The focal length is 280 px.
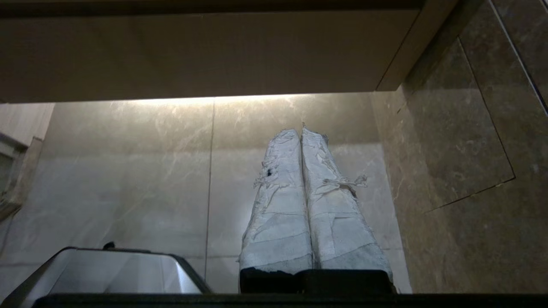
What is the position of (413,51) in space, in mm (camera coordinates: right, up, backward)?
(309, 234, -602)

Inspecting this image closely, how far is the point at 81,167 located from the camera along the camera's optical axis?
861mm

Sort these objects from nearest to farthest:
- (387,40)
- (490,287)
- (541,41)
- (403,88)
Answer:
(541,41) → (490,287) → (387,40) → (403,88)

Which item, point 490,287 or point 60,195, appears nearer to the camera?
point 490,287

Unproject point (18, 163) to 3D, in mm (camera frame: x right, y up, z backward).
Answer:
(-787, -23, -822)

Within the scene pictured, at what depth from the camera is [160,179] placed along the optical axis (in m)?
0.845

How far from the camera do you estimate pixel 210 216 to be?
2.629 feet

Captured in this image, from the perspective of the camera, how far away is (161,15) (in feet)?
1.634

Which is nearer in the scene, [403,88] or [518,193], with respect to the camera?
[518,193]

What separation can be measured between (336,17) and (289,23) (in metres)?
0.091

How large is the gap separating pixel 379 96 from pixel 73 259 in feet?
2.994

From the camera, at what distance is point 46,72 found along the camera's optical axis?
0.622 m

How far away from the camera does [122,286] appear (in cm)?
51.8

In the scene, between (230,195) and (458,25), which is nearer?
(458,25)

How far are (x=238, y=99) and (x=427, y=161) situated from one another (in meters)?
0.622

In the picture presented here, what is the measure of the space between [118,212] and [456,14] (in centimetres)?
96.7

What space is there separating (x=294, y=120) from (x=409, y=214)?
452 mm

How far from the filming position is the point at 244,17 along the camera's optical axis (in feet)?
1.688

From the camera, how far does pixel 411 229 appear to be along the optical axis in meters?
0.721

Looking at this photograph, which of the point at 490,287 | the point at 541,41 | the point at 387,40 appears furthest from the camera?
the point at 387,40

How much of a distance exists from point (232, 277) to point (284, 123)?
0.499 m

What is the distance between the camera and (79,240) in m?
0.774

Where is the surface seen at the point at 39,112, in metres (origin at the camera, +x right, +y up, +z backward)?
(-0.771, 0.143, -0.876)
